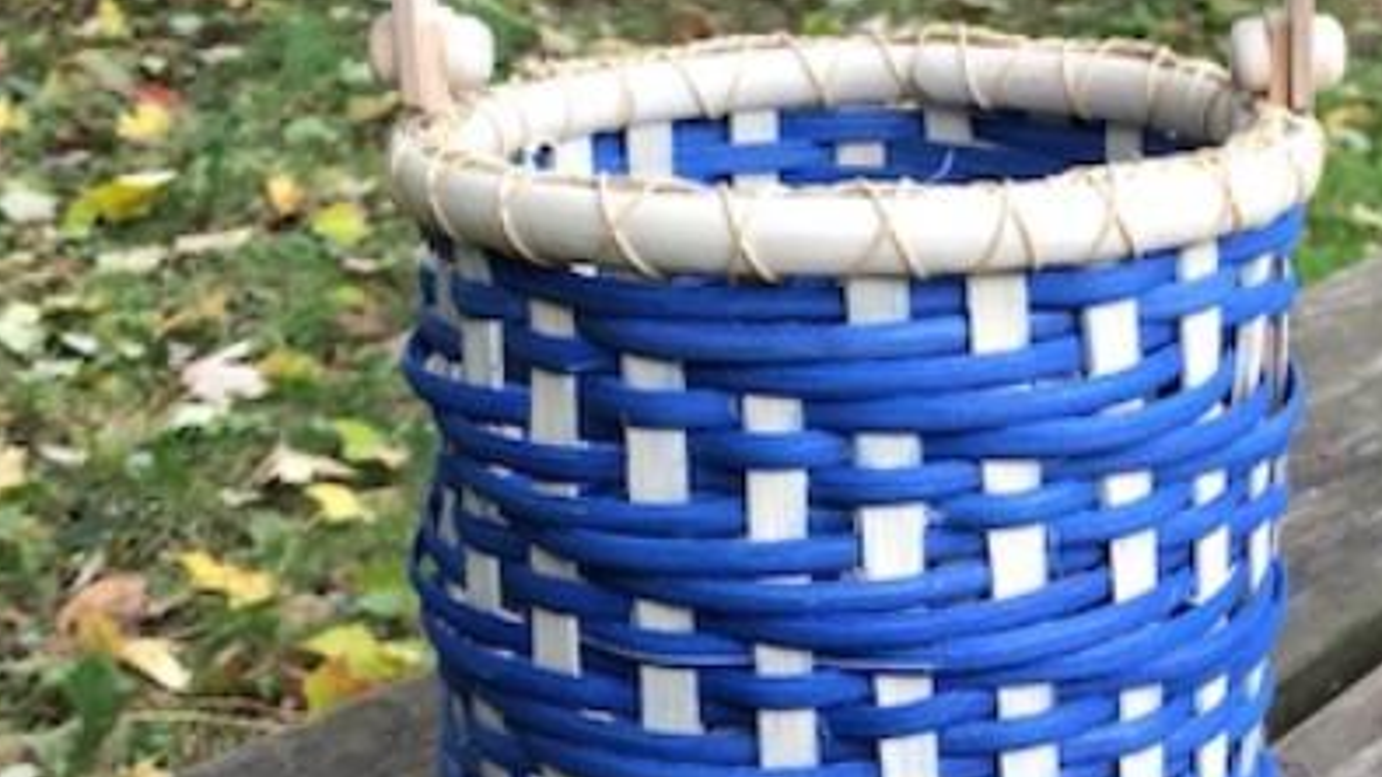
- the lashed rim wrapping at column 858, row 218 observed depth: 62.3 cm
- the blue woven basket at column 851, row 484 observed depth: 63.7 cm
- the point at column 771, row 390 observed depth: 63.4 cm
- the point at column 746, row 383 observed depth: 63.4 cm
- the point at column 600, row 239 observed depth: 62.7 cm
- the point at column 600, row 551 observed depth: 64.2 cm
